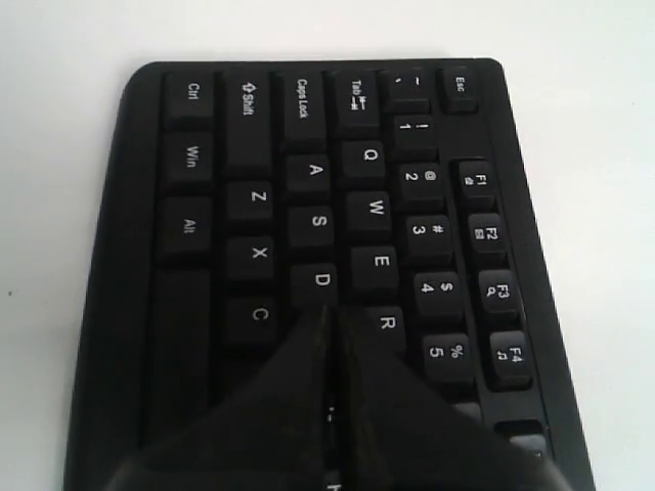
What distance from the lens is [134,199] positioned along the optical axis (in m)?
0.163

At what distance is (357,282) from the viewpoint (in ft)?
0.507

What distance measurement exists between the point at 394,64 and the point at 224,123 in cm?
6.8

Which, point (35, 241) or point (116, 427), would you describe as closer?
point (116, 427)

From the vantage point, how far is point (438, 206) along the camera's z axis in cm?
16.8

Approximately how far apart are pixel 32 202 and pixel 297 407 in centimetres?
14.5

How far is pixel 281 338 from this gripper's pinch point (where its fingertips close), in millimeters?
32

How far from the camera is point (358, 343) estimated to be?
9.4cm

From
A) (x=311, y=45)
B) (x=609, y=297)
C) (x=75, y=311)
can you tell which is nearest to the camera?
(x=75, y=311)

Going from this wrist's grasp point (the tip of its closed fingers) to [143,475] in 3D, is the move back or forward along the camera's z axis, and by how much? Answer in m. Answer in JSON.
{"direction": "back", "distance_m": 0.069}

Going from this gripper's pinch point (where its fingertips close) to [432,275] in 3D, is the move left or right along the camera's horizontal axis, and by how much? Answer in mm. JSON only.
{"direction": "right", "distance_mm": 31}

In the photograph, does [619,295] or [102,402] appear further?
[619,295]

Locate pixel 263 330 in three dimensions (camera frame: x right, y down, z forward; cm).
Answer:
(-1.9, 3.1, 14.8)

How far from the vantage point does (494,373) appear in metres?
0.149

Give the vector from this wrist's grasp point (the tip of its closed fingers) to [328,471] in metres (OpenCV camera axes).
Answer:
(-0.001, 0.032, 0.016)

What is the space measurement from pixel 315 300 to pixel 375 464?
99 millimetres

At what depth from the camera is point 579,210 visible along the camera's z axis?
196mm

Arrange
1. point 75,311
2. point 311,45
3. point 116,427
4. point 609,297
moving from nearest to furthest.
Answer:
point 116,427, point 75,311, point 609,297, point 311,45

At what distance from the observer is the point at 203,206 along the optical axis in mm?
160

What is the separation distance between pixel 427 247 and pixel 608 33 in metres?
0.149

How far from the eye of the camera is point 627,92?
219mm

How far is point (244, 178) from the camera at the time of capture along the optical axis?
6.61 inches

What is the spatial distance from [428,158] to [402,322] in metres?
0.059

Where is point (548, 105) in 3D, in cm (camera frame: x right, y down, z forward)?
(9.2, -5.0, 21.2)

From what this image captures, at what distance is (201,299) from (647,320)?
0.515 ft

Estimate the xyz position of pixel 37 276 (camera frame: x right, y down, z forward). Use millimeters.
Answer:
(-94, 17, 166)
